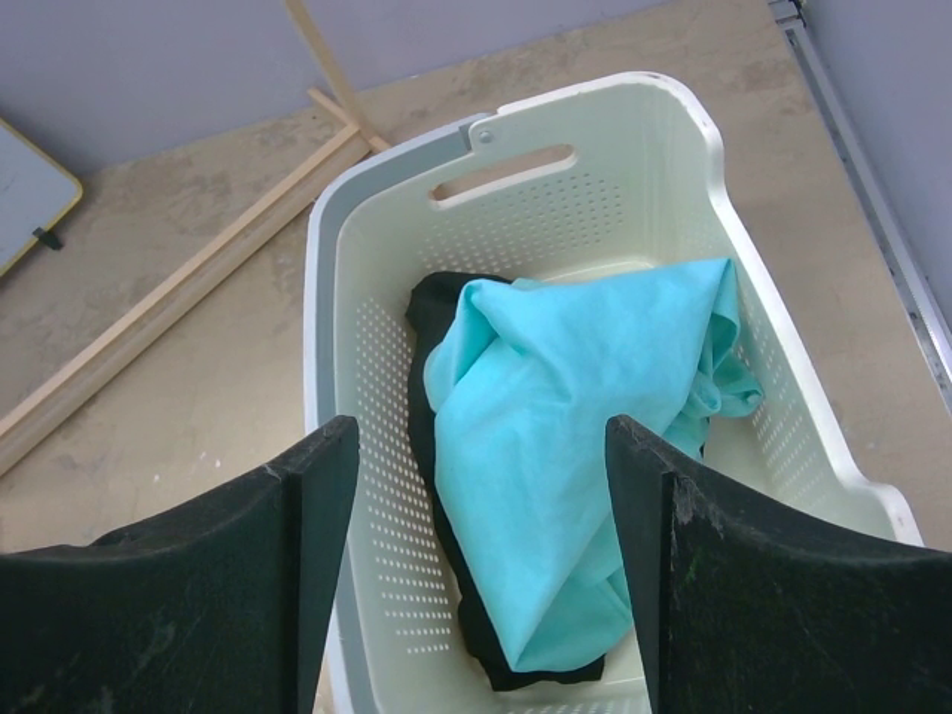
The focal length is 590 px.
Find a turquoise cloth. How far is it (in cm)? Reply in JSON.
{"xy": [537, 360], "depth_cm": 34.3}
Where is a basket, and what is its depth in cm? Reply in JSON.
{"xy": [616, 189], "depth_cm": 45.1}
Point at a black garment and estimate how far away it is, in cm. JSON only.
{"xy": [432, 311], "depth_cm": 47.5}
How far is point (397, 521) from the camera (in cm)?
38.9
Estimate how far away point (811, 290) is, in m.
0.48
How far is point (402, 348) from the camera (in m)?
0.48
